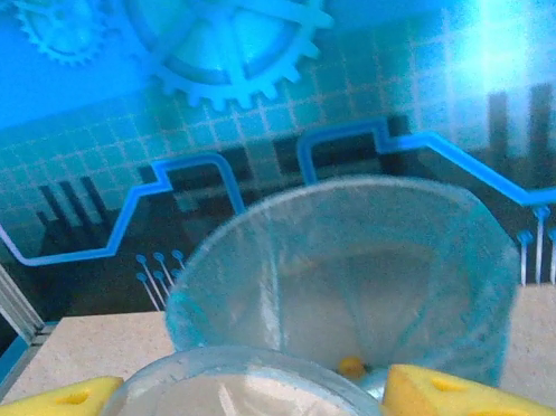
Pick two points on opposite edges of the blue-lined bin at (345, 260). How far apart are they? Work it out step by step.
True size ≈ 26.5 cm
Edges: (196, 251), (511, 309)
Size in the image = √((511 − 196)² + (309 − 251)²) = 320 px
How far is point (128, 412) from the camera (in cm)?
7.7
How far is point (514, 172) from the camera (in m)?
0.543
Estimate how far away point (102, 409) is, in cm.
7.7
